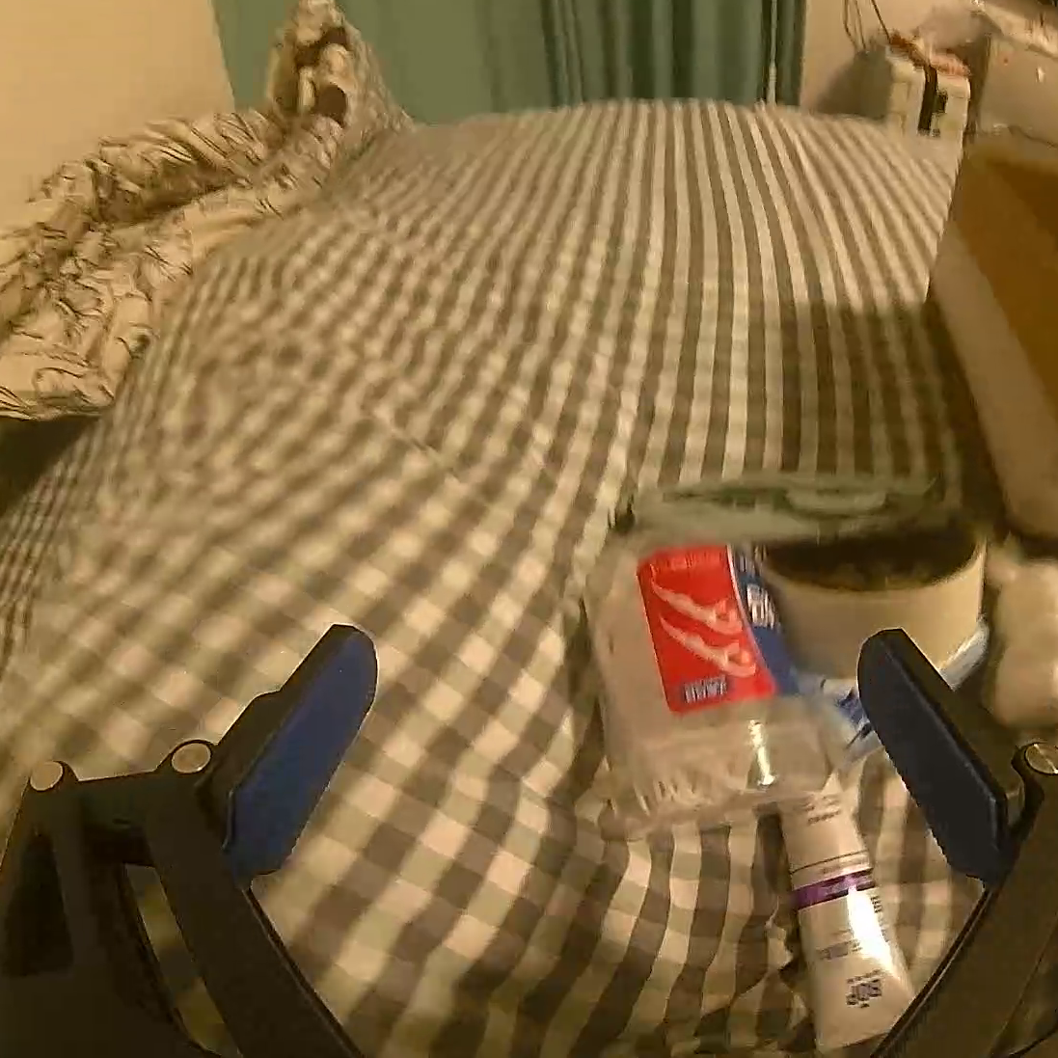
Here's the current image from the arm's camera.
The red label at (711, 664) appears at a camera distance of 6 inches.
The camera sees the small white plush toy at (1048, 637) at a depth of 6 inches.
Measured across, the red label at (711, 664) comes to 1 inch.
